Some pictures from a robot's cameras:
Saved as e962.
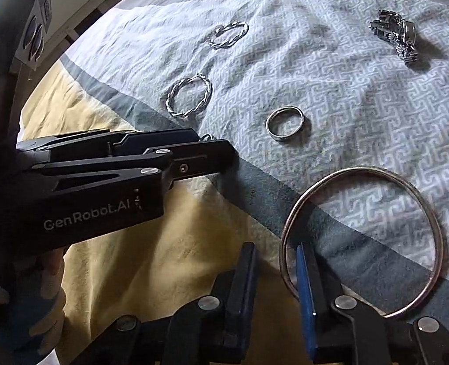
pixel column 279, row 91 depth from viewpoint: 15.1 cm.
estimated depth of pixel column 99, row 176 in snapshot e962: 9.3 cm.
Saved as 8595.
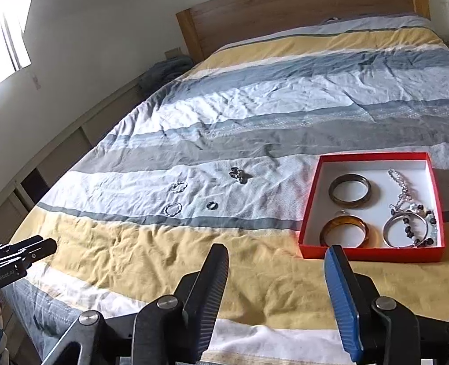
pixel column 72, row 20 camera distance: 145.3 cm.
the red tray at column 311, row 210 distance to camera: 42.2 cm.
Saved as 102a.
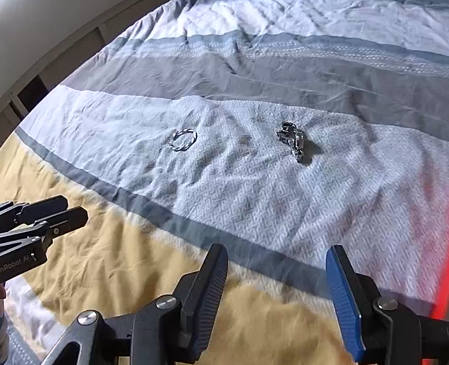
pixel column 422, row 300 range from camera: 15.4 cm.
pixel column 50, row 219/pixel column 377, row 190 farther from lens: Pixel column 377, row 190.
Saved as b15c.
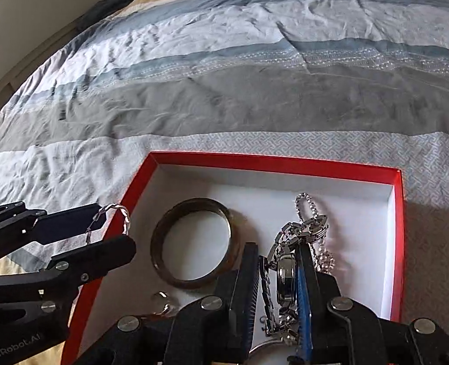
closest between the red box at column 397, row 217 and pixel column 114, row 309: The red box at column 397, row 217.
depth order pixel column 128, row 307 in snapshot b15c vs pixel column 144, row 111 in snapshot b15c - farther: Pixel column 144, row 111 in snapshot b15c.
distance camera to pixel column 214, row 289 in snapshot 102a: 9.1 cm.
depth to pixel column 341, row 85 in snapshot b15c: 28.4 cm.
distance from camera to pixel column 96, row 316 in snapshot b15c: 17.9 cm.
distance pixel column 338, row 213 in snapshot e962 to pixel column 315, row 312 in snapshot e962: 4.7 cm.
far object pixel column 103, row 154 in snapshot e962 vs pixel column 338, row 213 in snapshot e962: Pixel column 103, row 154 in snapshot e962.
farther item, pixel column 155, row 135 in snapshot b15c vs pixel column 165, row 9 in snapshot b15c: Pixel column 165, row 9 in snapshot b15c.
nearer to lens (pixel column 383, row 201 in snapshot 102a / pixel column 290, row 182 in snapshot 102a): Pixel column 383, row 201 in snapshot 102a.
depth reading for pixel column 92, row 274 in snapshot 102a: 26.8 cm.
